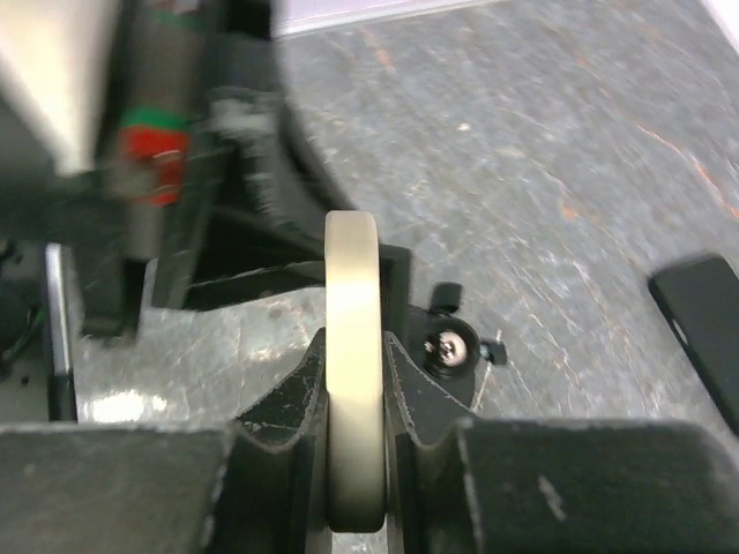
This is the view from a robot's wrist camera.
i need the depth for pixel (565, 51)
About 0.475 meters.
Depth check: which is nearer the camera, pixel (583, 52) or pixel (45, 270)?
Pixel (45, 270).
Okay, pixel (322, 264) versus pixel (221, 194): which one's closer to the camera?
Pixel (221, 194).
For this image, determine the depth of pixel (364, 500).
About 0.090 meters.
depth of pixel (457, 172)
About 0.419 meters.
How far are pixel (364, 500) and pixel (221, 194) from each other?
About 0.070 meters.
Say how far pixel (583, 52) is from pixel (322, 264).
About 0.461 meters.
